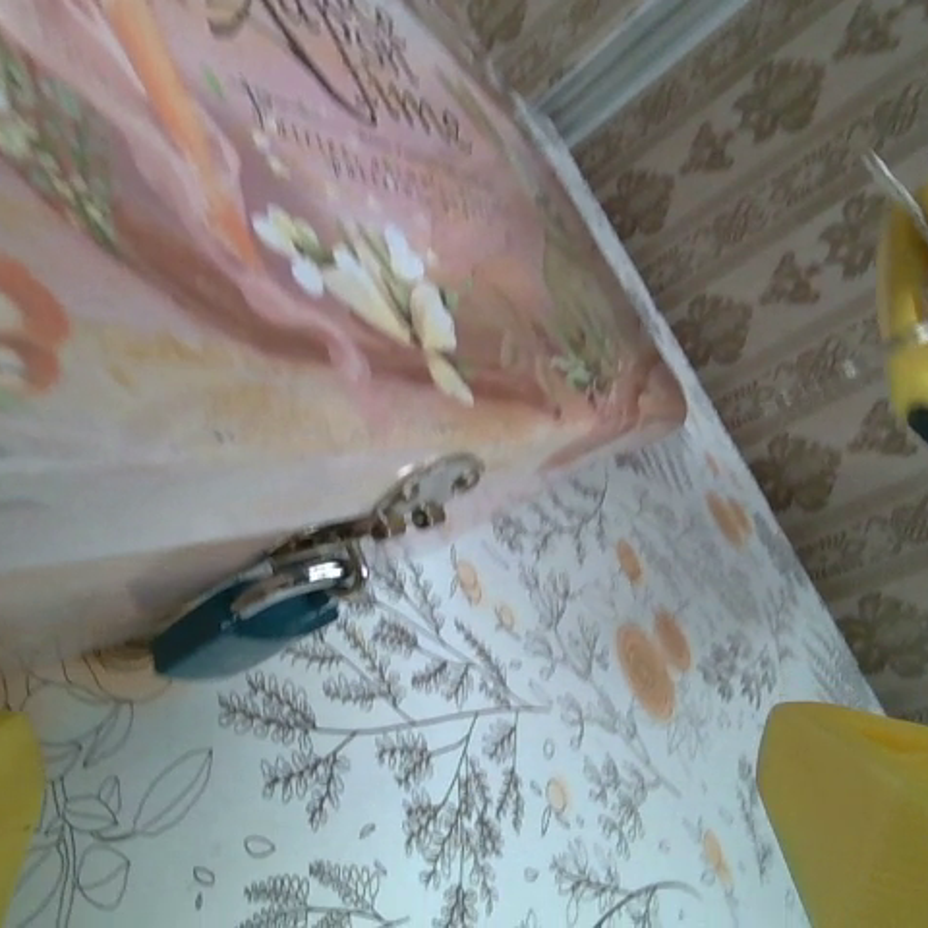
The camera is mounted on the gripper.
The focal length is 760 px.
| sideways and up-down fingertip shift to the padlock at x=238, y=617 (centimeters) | left by 2.4, up by 0.1 |
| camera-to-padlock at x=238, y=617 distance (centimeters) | 11.4 |
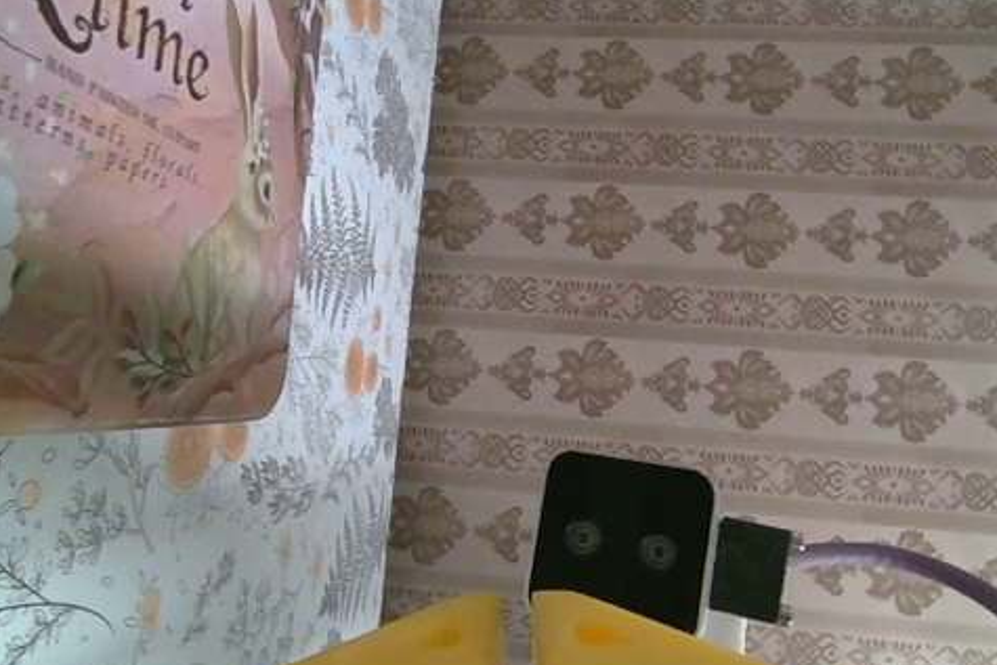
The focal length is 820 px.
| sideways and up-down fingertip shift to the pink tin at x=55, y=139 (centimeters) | left by 7.3, up by 4.3 |
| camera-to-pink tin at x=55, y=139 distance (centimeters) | 12.9 |
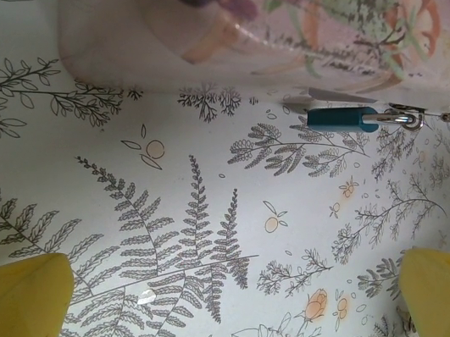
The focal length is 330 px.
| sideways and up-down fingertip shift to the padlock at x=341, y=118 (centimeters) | right by 4.7, up by 2.0 |
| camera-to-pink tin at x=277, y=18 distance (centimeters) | 4.4 |
